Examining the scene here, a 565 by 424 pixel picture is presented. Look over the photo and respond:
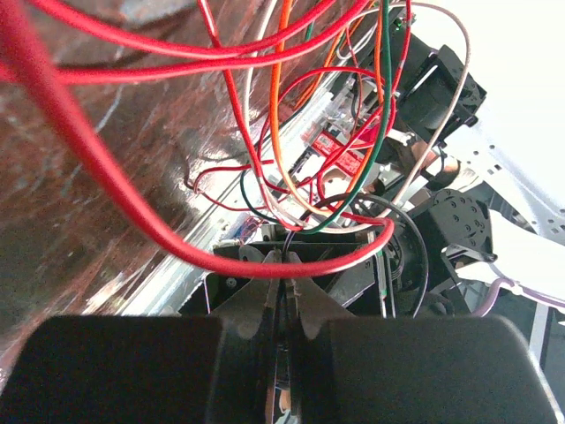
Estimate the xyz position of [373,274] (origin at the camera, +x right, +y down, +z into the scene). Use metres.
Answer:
(0.048, 0.033, 0.185)

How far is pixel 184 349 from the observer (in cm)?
3.3

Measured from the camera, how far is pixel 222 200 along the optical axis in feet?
0.789

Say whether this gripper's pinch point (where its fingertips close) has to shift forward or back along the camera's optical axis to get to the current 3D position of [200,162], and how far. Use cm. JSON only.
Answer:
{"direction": "back", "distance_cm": 2.0}

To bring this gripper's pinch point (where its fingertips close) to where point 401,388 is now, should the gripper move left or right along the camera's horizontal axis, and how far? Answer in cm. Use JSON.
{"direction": "right", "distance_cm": 1.7}

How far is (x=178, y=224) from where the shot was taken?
0.173 m

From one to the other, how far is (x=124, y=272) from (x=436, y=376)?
0.436ft

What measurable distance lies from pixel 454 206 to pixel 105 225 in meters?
0.289

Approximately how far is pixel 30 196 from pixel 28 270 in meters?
0.024

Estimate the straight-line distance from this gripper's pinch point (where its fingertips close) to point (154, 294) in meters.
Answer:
0.137

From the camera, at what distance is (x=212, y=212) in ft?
0.776

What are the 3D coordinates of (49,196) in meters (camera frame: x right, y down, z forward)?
(-0.040, -0.003, 0.058)

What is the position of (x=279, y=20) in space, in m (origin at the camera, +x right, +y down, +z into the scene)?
(-0.001, -0.055, 0.099)

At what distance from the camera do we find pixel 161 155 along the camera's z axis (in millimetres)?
91

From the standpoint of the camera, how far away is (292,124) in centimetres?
30.1

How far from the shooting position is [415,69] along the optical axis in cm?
39.9

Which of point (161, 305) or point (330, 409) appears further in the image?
point (161, 305)

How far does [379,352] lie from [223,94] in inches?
3.44

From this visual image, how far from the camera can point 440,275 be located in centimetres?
27.4

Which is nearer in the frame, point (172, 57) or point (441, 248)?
point (172, 57)

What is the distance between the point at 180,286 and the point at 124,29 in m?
0.314

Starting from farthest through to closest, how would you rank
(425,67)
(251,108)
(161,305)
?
(425,67) → (161,305) → (251,108)

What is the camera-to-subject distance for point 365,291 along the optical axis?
0.603 ft

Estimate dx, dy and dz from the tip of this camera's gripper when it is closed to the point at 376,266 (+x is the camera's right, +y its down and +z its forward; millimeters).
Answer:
(56, 11, 36)

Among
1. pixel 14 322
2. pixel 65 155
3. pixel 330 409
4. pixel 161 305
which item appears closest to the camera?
pixel 330 409

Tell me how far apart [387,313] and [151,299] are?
6.50 inches

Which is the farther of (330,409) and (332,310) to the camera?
(332,310)
